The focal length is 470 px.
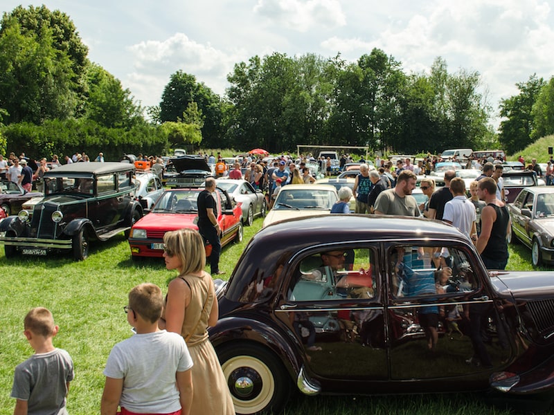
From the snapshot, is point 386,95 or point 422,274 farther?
point 386,95

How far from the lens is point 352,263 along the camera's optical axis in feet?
14.1

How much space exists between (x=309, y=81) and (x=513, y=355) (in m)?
68.8

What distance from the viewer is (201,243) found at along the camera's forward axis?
3.23 m

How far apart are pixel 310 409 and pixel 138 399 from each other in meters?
2.10

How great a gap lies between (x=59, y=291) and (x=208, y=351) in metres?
6.14

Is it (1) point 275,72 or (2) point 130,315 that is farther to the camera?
(1) point 275,72

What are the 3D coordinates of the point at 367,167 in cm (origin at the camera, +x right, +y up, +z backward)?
(219, 98, -1142)

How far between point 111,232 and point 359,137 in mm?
57365

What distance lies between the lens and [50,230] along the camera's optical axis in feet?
34.3

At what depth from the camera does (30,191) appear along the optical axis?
59.5 feet

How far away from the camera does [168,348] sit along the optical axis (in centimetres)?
265

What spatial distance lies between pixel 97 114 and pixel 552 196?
43.0 meters

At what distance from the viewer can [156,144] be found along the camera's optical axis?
4952cm

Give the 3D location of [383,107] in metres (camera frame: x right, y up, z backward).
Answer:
(14.25, 13.41, -63.16)

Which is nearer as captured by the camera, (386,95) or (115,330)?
(115,330)

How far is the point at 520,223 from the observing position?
36.1ft

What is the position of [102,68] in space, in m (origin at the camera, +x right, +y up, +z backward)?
(-25.35, 20.14, -68.91)

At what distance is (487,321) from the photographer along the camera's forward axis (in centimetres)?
400

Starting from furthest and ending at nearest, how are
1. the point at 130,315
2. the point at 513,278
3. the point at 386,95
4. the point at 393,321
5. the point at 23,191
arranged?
the point at 386,95, the point at 23,191, the point at 513,278, the point at 393,321, the point at 130,315

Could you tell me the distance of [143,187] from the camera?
56.0 ft

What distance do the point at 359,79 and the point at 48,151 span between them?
43.2 metres

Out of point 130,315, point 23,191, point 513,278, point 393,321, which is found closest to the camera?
point 130,315
